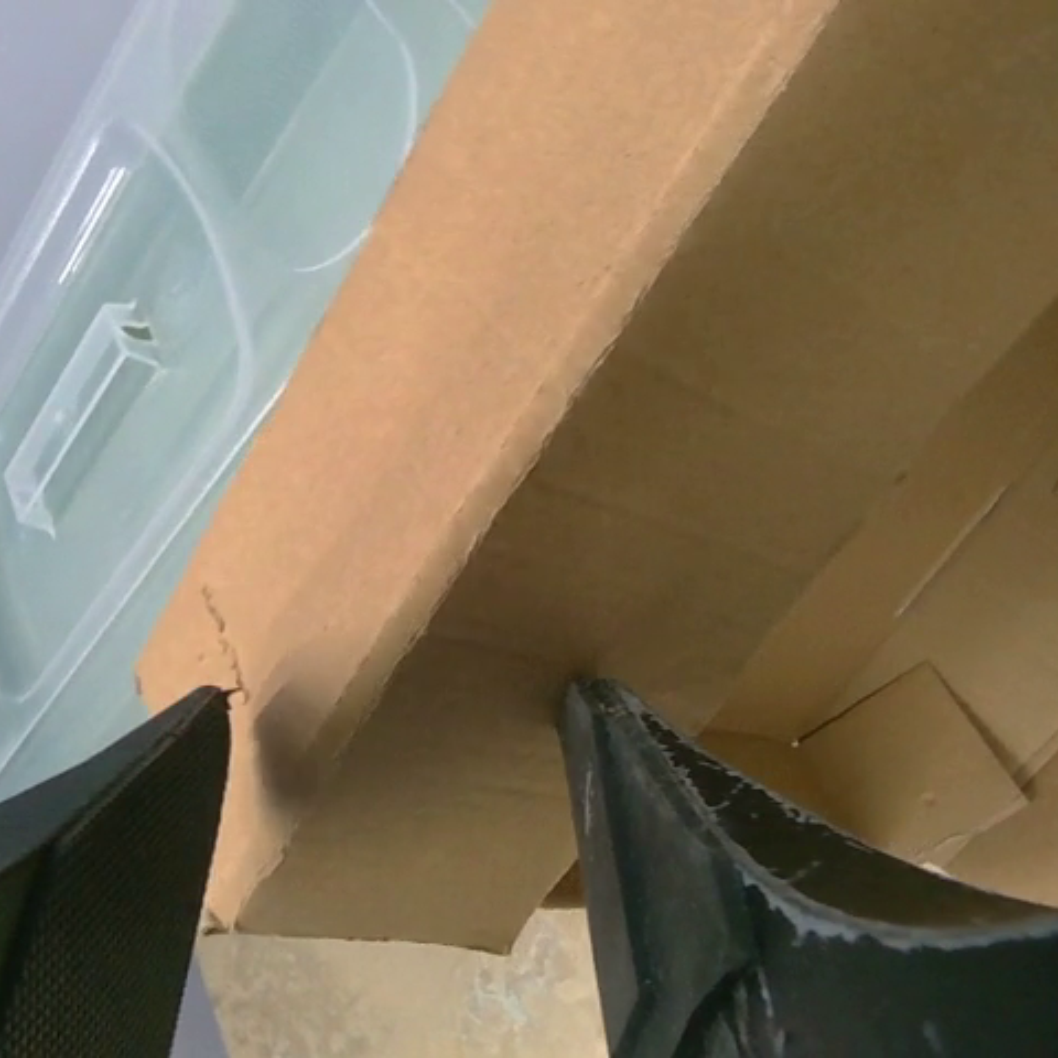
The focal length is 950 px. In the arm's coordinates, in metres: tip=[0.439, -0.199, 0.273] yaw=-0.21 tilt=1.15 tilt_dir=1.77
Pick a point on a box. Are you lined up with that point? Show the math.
Box: pixel (704, 274)
Where the gripper would land if it went straight down: (412, 690)
Gap right in the image ≈ 0.055 m
Gap up in the image ≈ 0.051 m
Image right, in the arm's axes = (cos(yaw), sin(yaw)) = (cos(-0.21), sin(-0.21)) = (0.978, -0.208)
Image up, in the arm's axes = (-sin(yaw), cos(yaw)) = (0.208, 0.978)
Move = gap right * image right + gap up * image up = 0.055 * (0.978, -0.208) + 0.051 * (0.208, 0.978) = (0.064, 0.038) m
Target = tip + move = (0.439, -0.199) + (0.064, 0.038) = (0.503, -0.161) m
Length of the move = sqrt(0.064^2 + 0.038^2) = 0.074 m
Lined up (within 0.02 m)? 0.074 >= 0.02, so no
